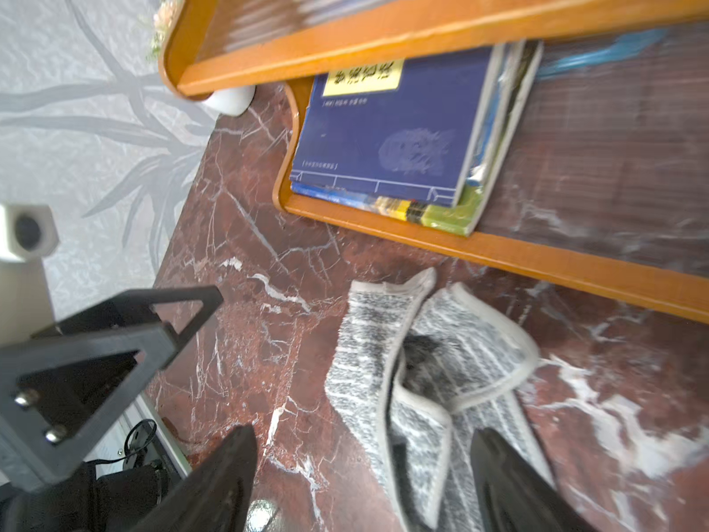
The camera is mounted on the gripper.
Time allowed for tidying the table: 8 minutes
what is distance between the spot at pixel (668, 284) and the cloth at pixel (424, 368)
=> about 14.6 cm
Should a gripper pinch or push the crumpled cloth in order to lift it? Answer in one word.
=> Pinch
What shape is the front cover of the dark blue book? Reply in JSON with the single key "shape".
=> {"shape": "rectangle"}
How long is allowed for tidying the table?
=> The time allowed for tidying the table is 8 minutes.
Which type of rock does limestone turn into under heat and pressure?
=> Marble, a metamorphic rock
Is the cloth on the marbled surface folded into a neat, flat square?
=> No, it lies crumpled and bunched up.
